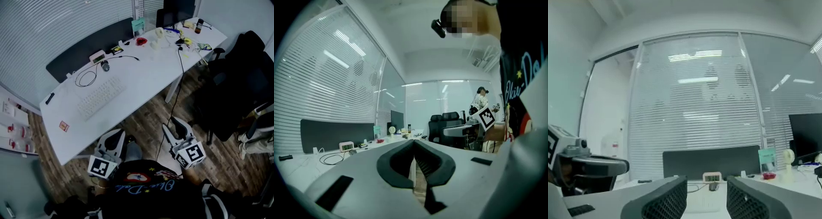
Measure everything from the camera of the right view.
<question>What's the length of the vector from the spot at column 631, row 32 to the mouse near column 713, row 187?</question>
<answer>2.278 metres</answer>
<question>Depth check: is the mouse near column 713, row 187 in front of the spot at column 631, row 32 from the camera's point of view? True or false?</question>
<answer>true</answer>
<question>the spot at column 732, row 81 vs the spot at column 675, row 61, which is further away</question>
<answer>the spot at column 675, row 61</answer>
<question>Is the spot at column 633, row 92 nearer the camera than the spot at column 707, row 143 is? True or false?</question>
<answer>false</answer>
